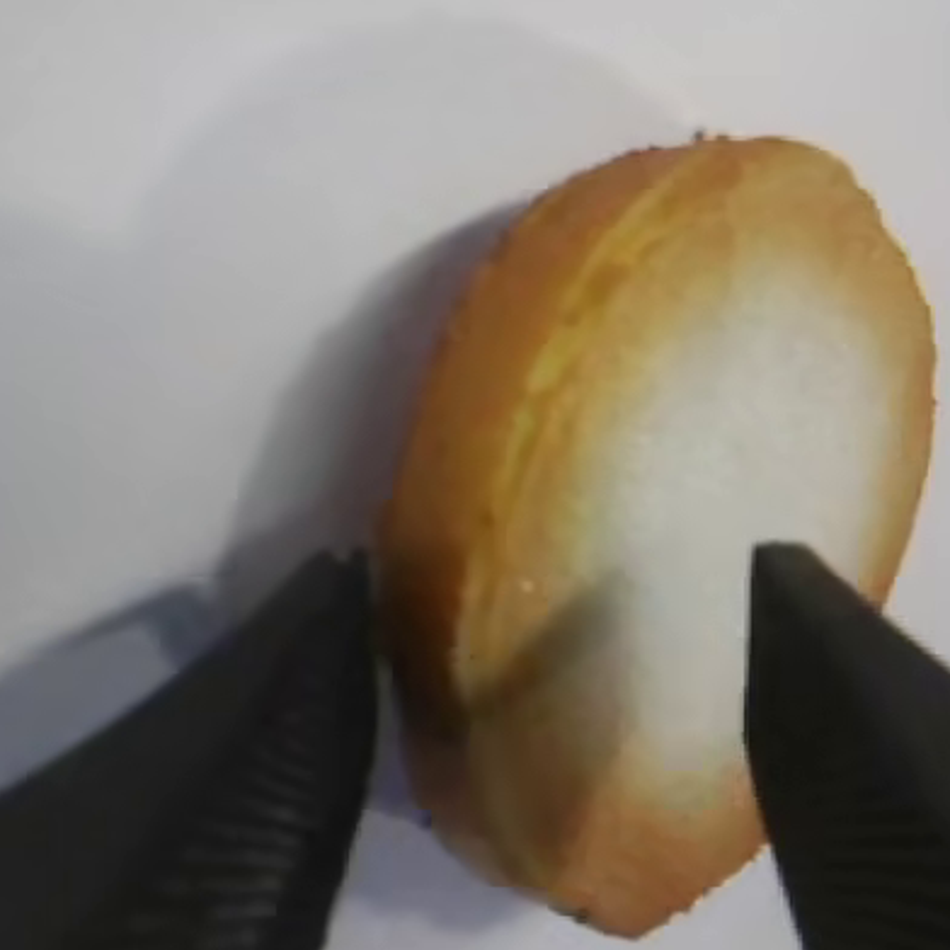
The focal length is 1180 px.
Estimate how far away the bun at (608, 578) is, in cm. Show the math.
Physical size: about 8.5 cm
Edge pixels: (469, 859), (821, 149)
Size in the image = sqrt((821 - 469)^2 + (859 - 149)^2) = 792 px
Depth = focal length * physical size / size in the image = 1180 * 8.5 / 792 = 12.7 cm
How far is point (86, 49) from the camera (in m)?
0.110
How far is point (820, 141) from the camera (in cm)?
17.0
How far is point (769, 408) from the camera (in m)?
0.133
